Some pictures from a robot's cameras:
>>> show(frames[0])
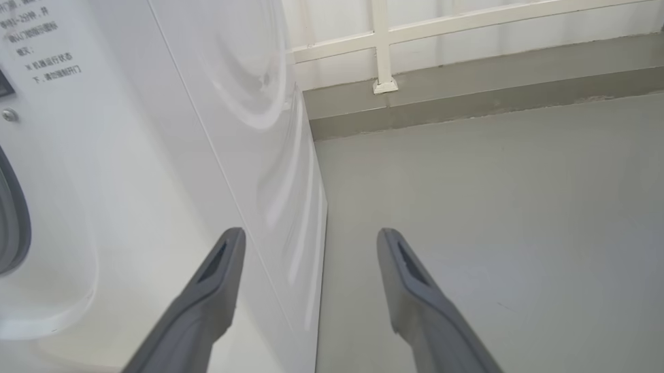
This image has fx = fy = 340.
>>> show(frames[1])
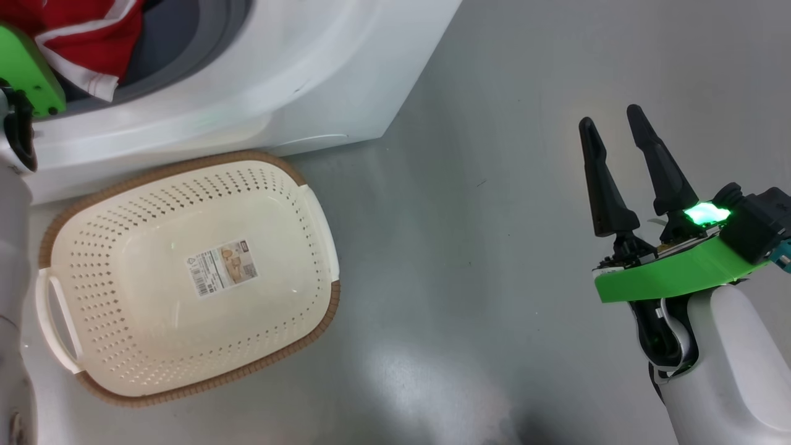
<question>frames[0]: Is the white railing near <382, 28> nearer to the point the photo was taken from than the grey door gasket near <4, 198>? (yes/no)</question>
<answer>No</answer>
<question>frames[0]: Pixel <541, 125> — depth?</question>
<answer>88.4cm</answer>
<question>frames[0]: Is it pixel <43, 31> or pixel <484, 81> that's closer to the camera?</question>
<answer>Pixel <43, 31></answer>
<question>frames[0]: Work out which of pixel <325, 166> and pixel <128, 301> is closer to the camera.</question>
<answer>Pixel <128, 301></answer>
